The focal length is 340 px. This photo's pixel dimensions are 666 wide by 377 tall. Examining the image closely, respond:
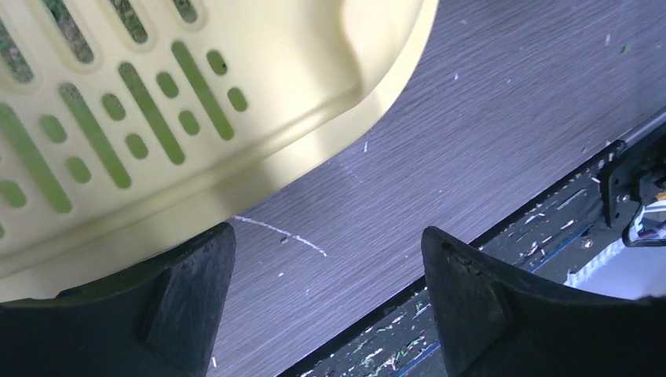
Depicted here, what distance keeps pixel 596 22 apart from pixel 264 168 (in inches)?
12.09

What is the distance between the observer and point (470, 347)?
9.5cm

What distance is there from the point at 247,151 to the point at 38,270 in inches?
2.19

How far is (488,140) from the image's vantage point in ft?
0.81

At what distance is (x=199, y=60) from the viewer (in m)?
0.08

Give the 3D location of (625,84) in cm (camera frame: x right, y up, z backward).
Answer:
(26.0, 9.5, -29.8)

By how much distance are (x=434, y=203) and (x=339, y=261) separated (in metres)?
0.08

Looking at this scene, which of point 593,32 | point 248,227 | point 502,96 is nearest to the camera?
point 248,227

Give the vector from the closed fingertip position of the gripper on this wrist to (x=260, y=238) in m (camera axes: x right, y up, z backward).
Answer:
(-0.039, -0.010, -0.045)

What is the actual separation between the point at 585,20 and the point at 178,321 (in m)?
0.33

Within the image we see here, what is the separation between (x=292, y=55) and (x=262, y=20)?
0.01m

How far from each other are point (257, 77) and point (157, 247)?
0.175 feet

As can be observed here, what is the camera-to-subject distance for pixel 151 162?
0.261 ft

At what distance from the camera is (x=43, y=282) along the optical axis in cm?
8.1

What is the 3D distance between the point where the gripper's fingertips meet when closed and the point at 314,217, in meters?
0.06

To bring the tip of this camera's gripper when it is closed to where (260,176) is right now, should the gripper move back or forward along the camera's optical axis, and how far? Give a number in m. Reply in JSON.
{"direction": "back", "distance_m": 0.052}

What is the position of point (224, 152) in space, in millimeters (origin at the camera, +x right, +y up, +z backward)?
(-27, 10, -85)

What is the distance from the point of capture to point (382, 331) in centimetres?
25.6

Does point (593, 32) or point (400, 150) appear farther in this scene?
point (593, 32)

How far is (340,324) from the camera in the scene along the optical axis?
23.7cm

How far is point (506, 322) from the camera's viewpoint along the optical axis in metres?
0.08

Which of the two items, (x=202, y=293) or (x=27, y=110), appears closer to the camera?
(x=27, y=110)

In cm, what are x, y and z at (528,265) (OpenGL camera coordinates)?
(17.9, -6.9, -30.9)

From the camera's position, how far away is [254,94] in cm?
8.5

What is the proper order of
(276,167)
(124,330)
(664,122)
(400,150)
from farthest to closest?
(664,122) > (400,150) > (276,167) > (124,330)

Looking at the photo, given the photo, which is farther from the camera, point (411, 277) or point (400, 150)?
point (411, 277)

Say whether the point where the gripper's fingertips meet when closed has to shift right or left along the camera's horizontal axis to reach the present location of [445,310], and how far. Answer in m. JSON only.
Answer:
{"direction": "right", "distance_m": 0.041}
